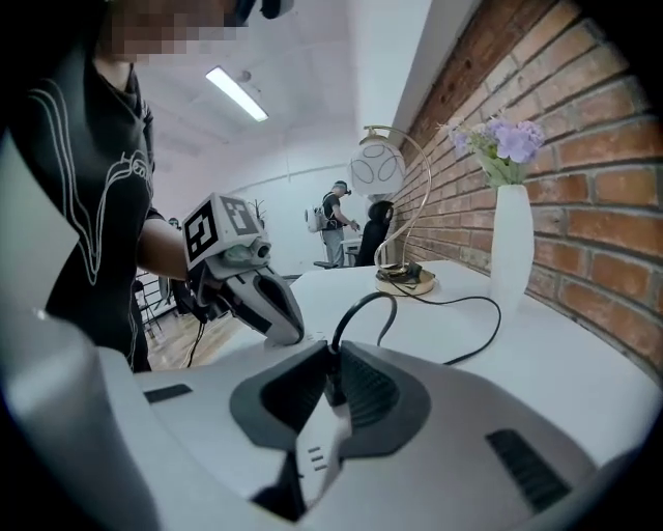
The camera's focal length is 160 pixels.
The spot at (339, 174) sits 9.1 feet from the camera.
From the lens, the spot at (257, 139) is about 8.8 feet away.
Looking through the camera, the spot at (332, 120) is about 8.1 feet away.
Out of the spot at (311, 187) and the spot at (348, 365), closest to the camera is the spot at (348, 365).
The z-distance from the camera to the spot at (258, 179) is 9.6 feet.
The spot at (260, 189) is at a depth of 9.8 feet.
